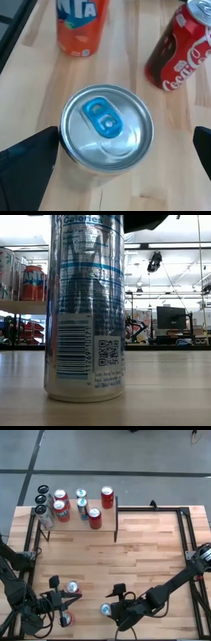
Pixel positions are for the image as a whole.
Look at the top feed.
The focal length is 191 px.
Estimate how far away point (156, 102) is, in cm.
28.6
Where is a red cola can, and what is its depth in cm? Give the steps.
Pixel: (188, 50)
Edges: (164, 31), (207, 56)
Apparent size = sqrt((207 - 164)^2 + (56 - 31)^2) = 50 px
Real size ≈ 6.1 cm
Distance = focal length * real size / apparent size = 191 * 6.1 / 50 = 23.3 cm
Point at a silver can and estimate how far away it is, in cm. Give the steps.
Pixel: (105, 132)
Edges: (61, 138), (152, 134)
Apparent size = sqrt((152 - 61)^2 + (138 - 134)^2) = 91 px
Real size ≈ 5.1 cm
Distance = focal length * real size / apparent size = 191 * 5.1 / 91 = 10.7 cm
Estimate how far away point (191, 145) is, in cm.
26.5
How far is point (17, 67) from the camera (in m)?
0.259
